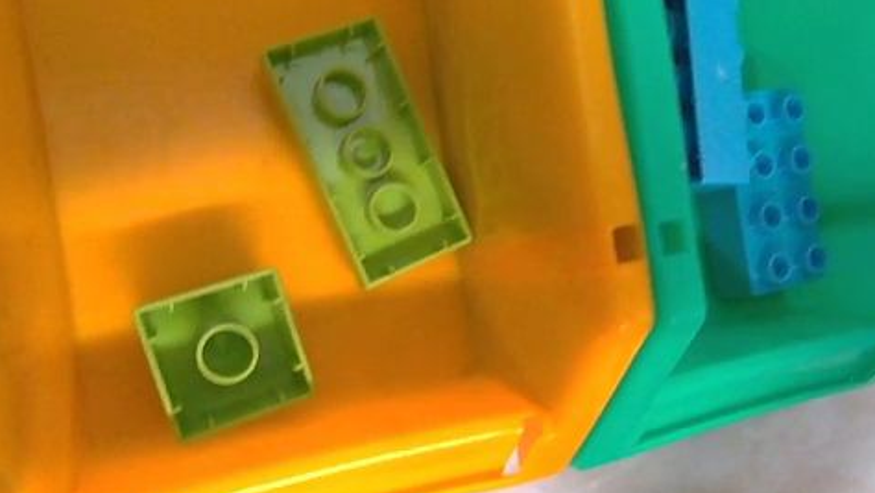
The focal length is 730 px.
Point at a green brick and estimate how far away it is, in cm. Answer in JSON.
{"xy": [224, 349], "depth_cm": 16.5}
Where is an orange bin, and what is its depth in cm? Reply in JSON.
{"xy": [113, 165], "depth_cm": 17.3}
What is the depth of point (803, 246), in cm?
23.6
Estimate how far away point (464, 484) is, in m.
0.17
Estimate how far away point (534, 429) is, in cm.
17.2
